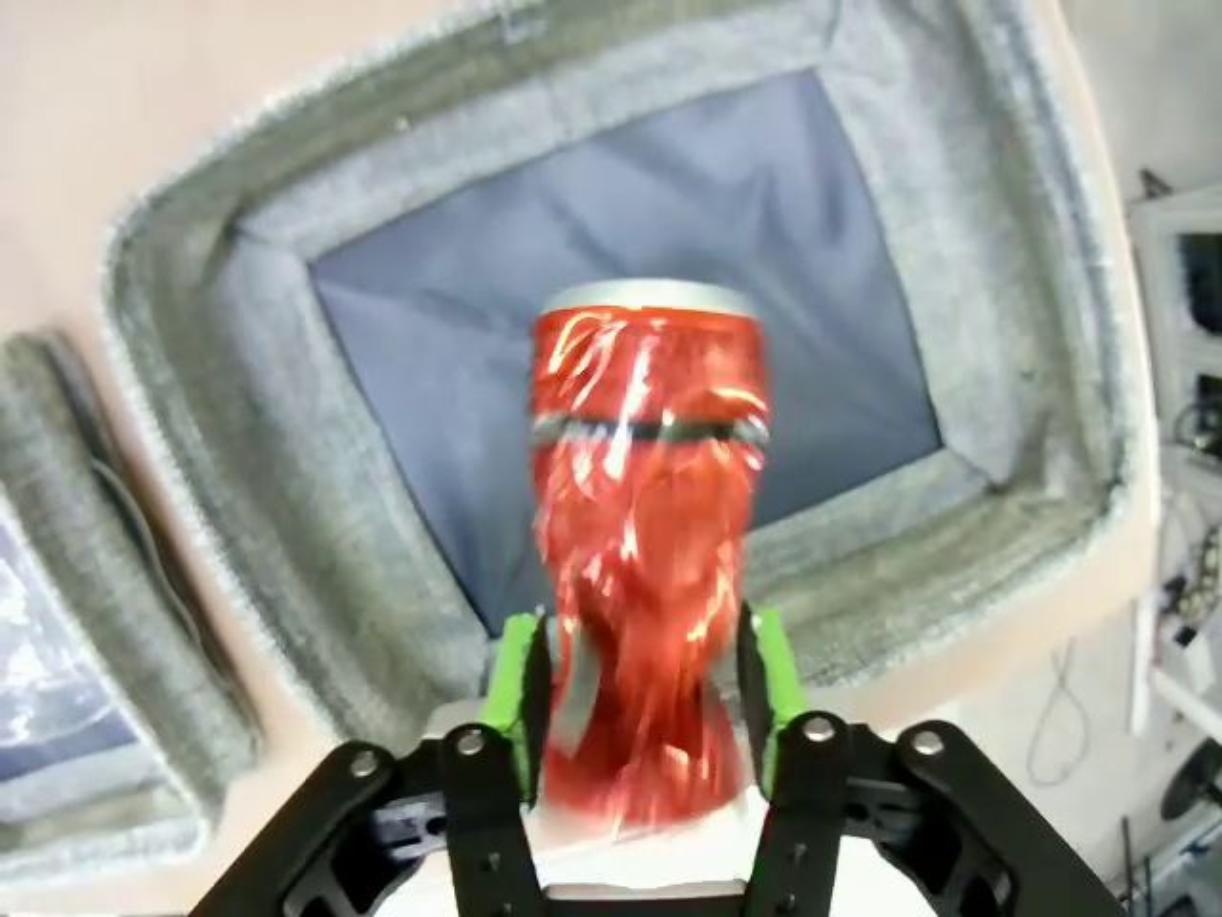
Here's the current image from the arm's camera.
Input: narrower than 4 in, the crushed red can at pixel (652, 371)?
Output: Yes
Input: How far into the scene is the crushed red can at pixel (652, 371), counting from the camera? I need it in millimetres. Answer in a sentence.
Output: The estimated depth of the crushed red can at pixel (652, 371) from the camera is 141 mm.
